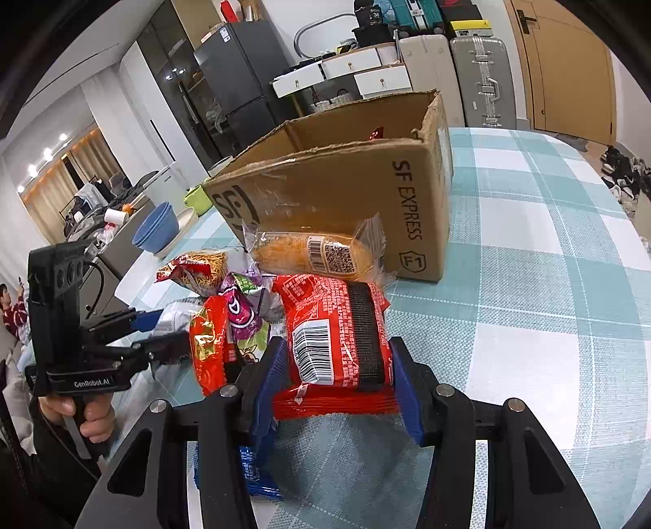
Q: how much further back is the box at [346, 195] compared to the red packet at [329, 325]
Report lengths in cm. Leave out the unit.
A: 3
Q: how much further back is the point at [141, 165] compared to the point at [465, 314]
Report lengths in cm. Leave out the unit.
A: 206
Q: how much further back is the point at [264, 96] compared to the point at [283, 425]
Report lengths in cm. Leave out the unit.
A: 134
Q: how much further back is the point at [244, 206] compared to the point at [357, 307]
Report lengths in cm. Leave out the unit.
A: 7
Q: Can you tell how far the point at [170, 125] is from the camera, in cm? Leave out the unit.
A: 193
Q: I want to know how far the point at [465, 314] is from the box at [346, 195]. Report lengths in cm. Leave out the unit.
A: 10
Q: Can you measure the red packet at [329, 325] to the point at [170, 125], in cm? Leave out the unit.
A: 319
